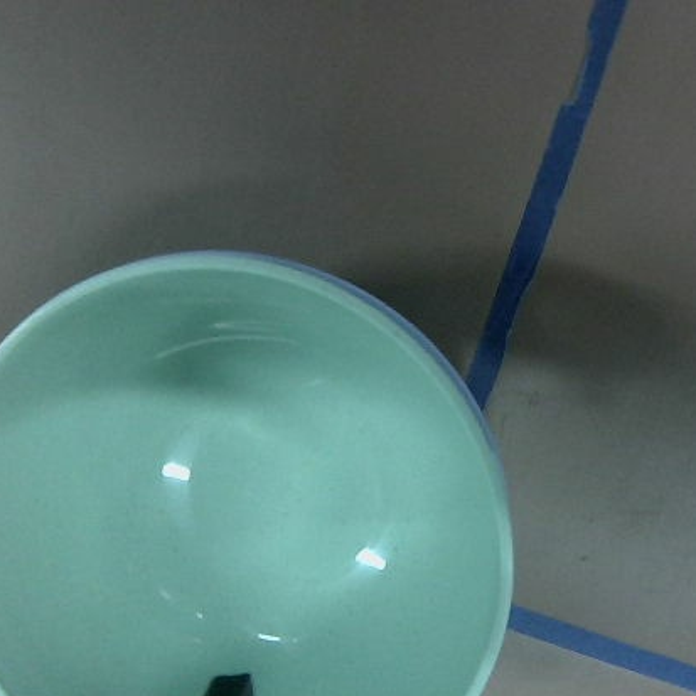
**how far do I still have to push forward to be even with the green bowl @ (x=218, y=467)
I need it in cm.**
10.9

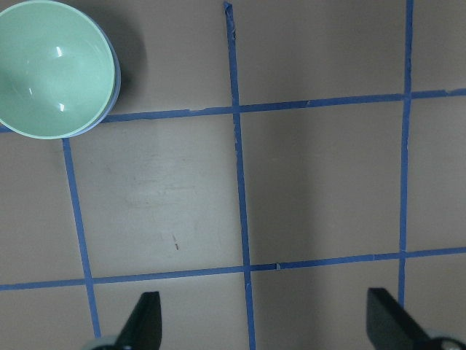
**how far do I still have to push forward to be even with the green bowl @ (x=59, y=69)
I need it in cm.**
29.3

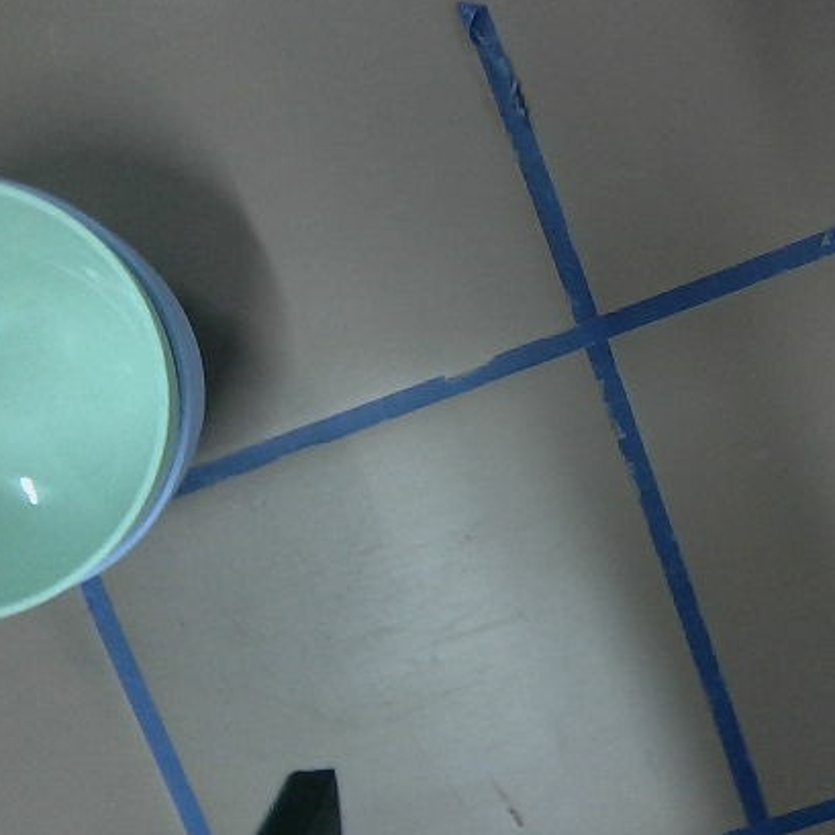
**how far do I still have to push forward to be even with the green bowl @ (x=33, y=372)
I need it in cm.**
22.7

